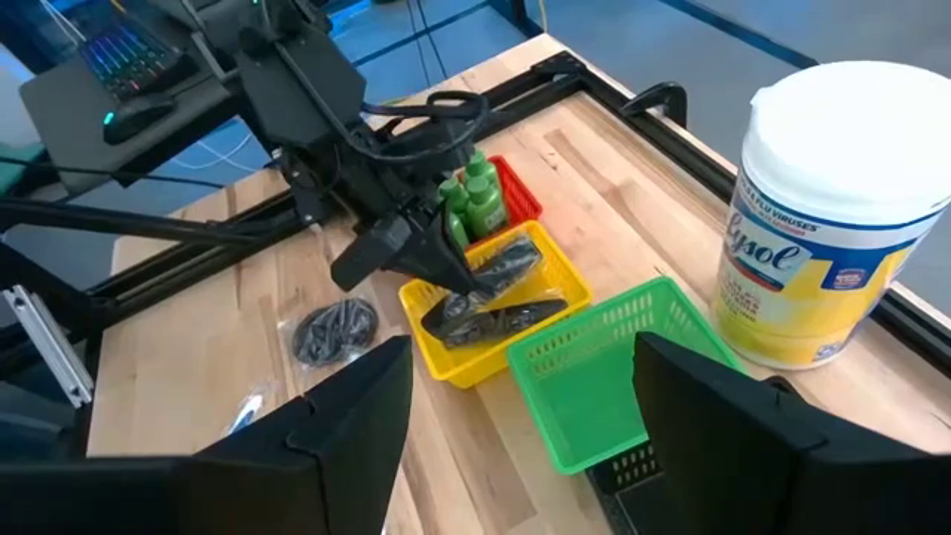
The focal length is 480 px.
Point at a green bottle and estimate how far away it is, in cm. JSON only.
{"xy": [486, 216], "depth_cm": 48.4}
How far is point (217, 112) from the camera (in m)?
0.84
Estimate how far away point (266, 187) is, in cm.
72.3
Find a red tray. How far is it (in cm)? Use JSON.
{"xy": [523, 205], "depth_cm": 51.3}
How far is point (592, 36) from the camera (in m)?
2.42
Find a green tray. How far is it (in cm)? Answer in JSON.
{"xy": [569, 363], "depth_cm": 43.4}
